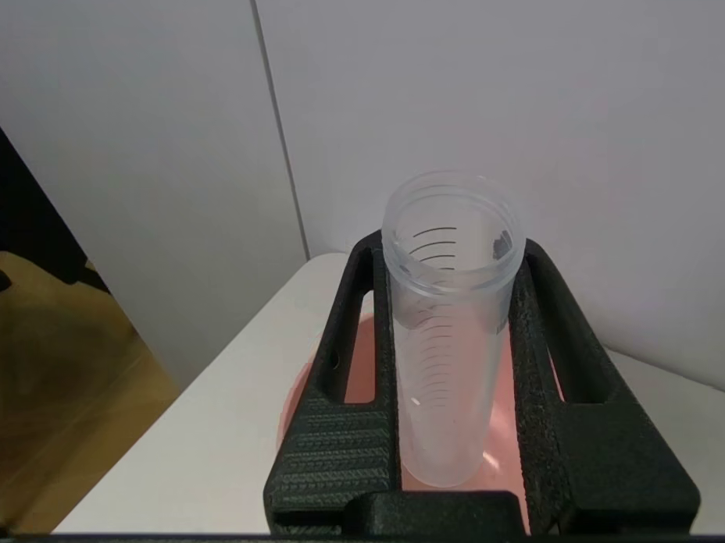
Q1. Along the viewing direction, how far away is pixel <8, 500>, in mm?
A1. 1112

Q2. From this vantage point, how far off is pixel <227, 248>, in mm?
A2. 513

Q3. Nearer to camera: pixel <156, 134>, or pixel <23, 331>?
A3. pixel <156, 134>

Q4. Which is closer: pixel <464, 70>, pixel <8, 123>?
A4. pixel <464, 70>

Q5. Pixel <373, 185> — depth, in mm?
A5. 348

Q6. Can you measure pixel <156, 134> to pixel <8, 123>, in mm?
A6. 241

